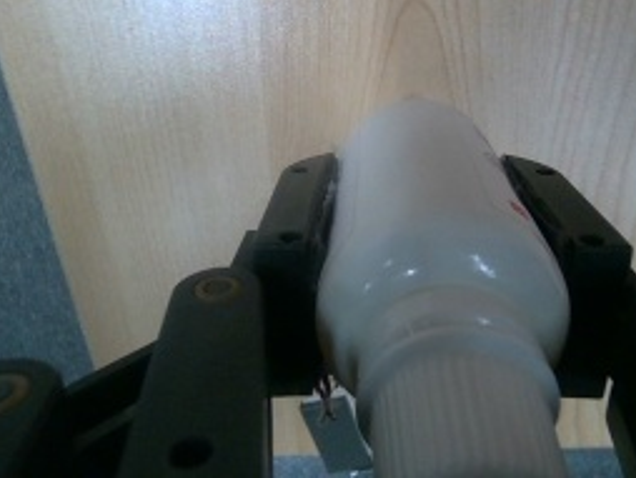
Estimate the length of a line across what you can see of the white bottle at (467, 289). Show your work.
Physical size ≈ 3.2 cm
Endpoints: (319, 289), (564, 289)
Apparent size = 564 − 319 = 245 px
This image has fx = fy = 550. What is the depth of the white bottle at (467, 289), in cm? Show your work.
Depth = focal length × physical size / apparent size = 550 × 3.2 / 245 = 7.2 cm
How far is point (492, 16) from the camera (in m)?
0.162
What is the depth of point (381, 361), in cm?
6.1
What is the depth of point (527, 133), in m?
0.179
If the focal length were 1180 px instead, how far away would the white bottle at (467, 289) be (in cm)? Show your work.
Depth = focal length × physical size / apparent size = 1180 × 3.2 / 245 = 15.4 cm
